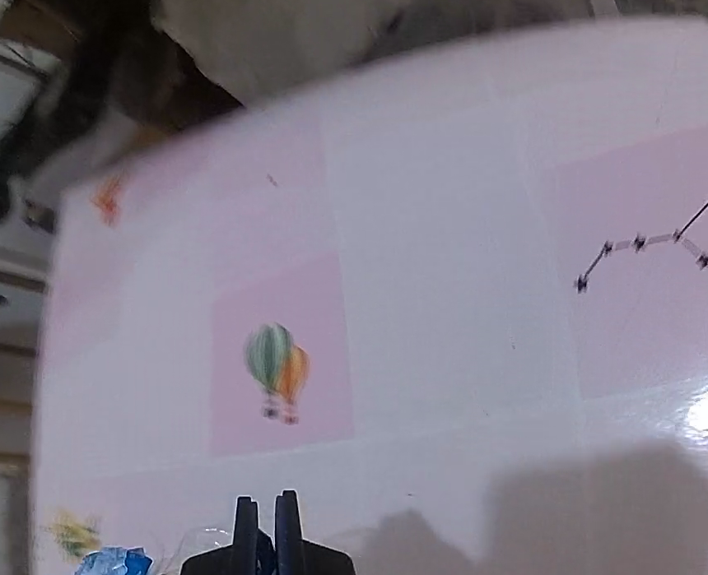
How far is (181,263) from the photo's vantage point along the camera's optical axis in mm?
349

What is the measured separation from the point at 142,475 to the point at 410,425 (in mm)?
199

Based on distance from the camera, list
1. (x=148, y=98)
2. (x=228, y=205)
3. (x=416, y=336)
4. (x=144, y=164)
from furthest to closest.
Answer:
(x=148, y=98) → (x=144, y=164) → (x=228, y=205) → (x=416, y=336)

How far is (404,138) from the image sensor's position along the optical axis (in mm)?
272

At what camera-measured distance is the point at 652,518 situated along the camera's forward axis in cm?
15.1

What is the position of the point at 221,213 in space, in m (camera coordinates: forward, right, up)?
(0.340, -0.088, 0.053)

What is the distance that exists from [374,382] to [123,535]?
21.9 cm

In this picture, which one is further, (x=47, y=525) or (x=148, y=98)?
(x=148, y=98)

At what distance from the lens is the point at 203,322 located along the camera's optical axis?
0.316 meters

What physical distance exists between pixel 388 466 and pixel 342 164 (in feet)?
0.558

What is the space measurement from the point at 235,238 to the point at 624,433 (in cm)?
25.1

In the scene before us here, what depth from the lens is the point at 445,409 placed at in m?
0.212

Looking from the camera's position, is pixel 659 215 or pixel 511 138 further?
pixel 511 138

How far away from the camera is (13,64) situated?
1.033 metres

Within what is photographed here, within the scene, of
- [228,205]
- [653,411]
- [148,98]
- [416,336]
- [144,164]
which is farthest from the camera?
[148,98]

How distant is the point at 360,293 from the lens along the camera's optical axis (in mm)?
256

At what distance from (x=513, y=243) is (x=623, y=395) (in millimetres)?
81

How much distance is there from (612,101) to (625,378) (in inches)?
5.11

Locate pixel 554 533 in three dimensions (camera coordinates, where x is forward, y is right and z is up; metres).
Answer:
(0.169, 0.081, -0.089)

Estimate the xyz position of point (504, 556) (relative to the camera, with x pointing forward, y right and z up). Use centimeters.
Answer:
(17.5, 6.4, -10.2)

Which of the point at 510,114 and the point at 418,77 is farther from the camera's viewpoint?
the point at 418,77

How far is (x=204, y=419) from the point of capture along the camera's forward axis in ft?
0.945

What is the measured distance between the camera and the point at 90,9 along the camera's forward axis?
45.37 inches
